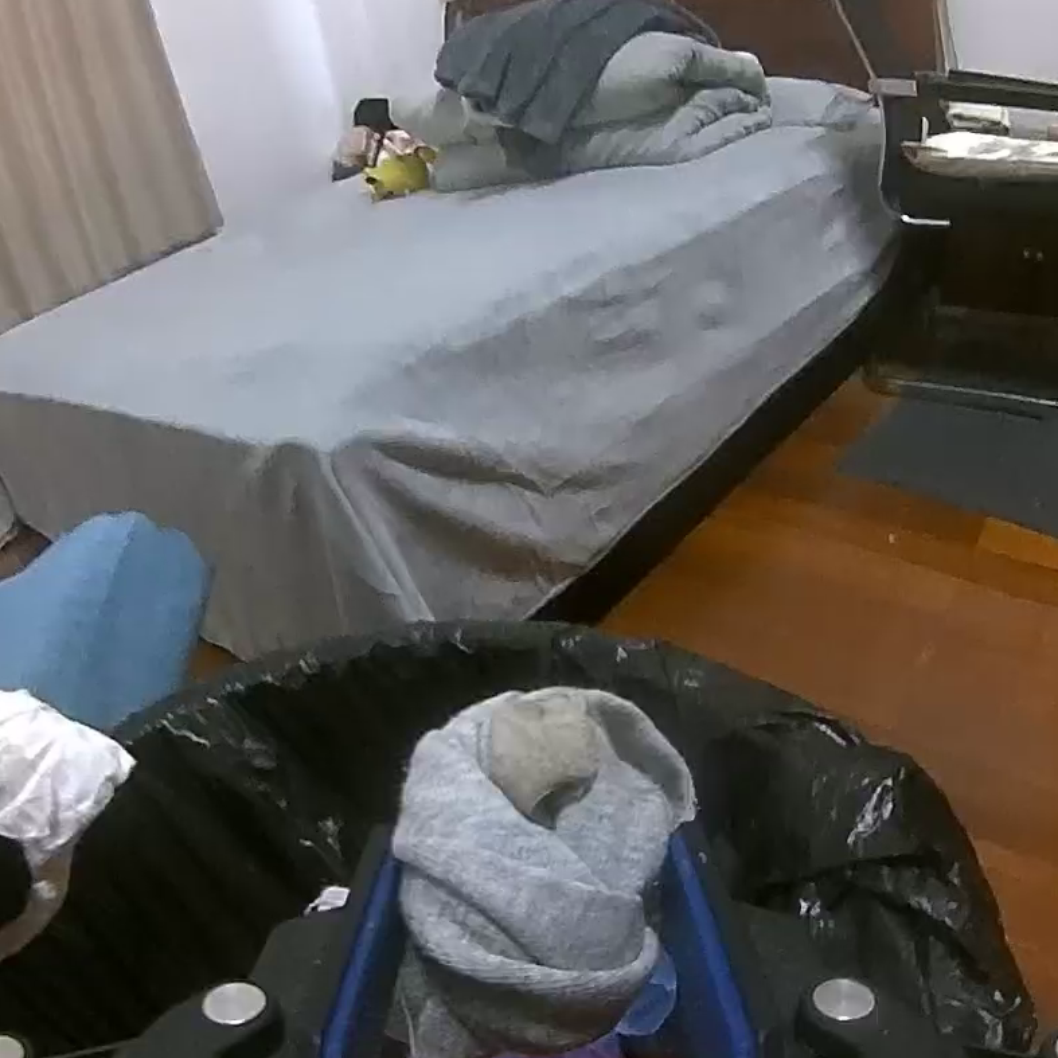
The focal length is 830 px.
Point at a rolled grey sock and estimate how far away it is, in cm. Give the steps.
Pixel: (537, 861)
Endpoints: (399, 877), (659, 939)
Size in the image = sqrt((659 - 399)**2 + (939 - 877)**2) = 267 px
Actual size ~ 3.6 cm
Distance = focal length * actual size / size in the image = 830 * 3.6 / 267 = 11.2 cm
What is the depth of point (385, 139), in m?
2.633
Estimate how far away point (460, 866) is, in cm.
10.3
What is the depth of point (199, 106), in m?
2.313
